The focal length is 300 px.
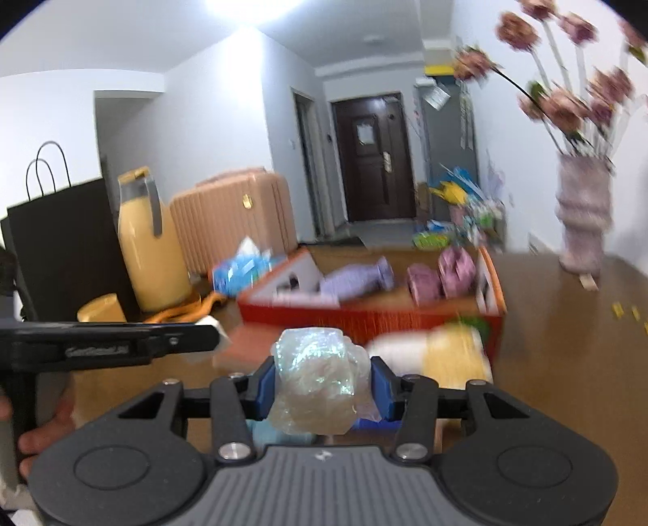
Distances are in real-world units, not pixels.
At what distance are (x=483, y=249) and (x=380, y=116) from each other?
14.863 ft

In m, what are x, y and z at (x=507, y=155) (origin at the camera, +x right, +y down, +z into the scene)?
(1.144, -0.861, 1.504)

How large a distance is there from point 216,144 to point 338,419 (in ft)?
10.773

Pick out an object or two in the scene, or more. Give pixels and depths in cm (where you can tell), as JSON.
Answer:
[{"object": "yellow thermos jug", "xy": [148, 243], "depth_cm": 54.2}, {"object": "black paper bag", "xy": [61, 243]}, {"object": "yellow cup", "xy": [101, 310], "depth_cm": 43.3}, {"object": "crumpled iridescent clear bag", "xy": [320, 380]}]

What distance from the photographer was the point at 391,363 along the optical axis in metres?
0.266

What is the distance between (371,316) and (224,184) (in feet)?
1.608

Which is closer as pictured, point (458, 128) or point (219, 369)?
point (219, 369)

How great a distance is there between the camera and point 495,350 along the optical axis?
0.283m

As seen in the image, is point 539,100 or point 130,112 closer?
point 539,100

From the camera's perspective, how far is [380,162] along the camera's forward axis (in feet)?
14.305

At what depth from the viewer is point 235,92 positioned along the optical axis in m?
2.455

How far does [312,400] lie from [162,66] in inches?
156.04

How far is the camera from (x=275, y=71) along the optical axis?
2620 millimetres

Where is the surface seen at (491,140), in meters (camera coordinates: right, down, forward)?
(1.259, -1.158, 1.830)

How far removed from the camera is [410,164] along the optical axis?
4221 mm

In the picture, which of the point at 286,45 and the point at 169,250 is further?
the point at 286,45

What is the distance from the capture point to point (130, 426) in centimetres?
5.6

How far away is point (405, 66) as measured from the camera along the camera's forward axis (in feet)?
11.430
